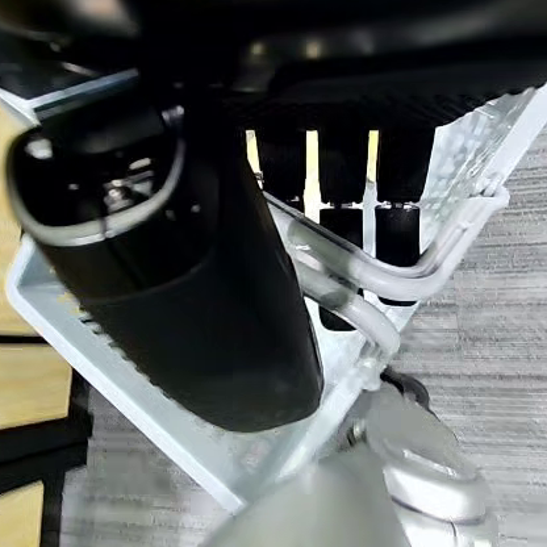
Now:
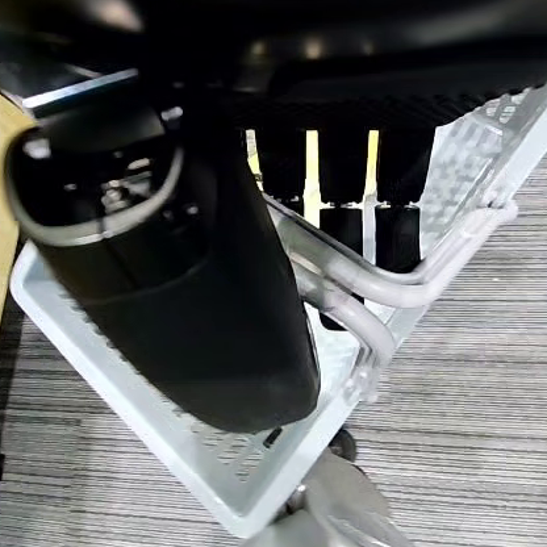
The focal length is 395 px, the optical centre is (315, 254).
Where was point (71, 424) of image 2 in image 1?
hidden
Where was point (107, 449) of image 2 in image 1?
hidden
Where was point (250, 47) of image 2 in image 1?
on the gripper
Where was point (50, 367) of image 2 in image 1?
hidden
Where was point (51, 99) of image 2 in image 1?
on the gripper
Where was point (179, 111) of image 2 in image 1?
on the gripper
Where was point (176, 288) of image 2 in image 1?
on the gripper
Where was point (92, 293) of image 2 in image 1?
on the gripper
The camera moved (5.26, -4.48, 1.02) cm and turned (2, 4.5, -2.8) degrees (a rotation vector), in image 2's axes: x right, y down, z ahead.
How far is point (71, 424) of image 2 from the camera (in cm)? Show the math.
In image 1: hidden, so can't triangulate
Estimated depth ≈ 63.0 cm
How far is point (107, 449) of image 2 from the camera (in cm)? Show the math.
In image 1: hidden, so can't triangulate
Estimated depth ≈ 61.4 cm
